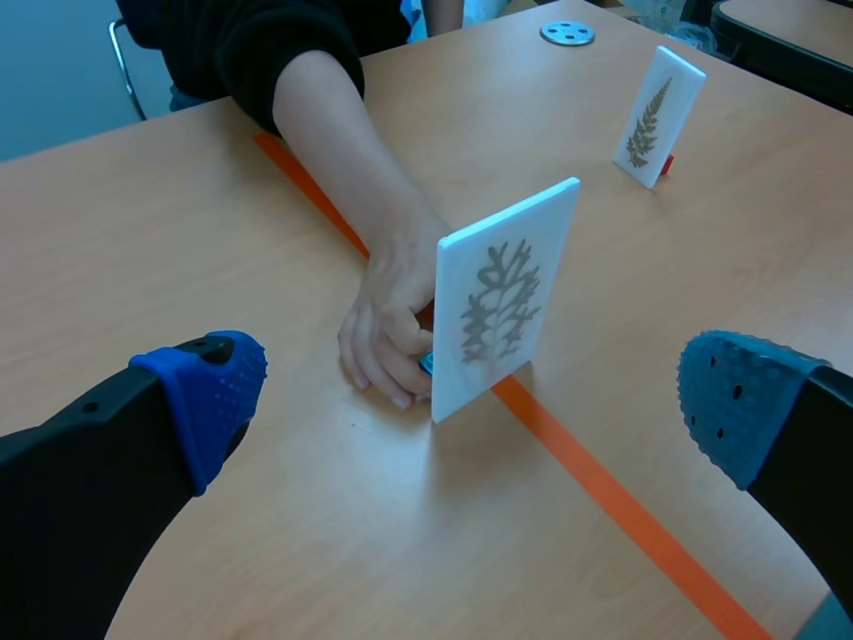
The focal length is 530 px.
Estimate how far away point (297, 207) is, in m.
0.484
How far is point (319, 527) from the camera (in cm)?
30.4
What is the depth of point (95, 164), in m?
0.515
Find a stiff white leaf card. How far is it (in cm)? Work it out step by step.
Location: (673, 83)
Endpoints: (629, 174), (683, 59)
Size in the image = √((683 - 629)² + (174 - 59)²) = 127 px
Physical size ≈ 11.5 cm
Depth = focal length · physical size / size in the image = 530 · 11.5 / 127 = 48.0 cm
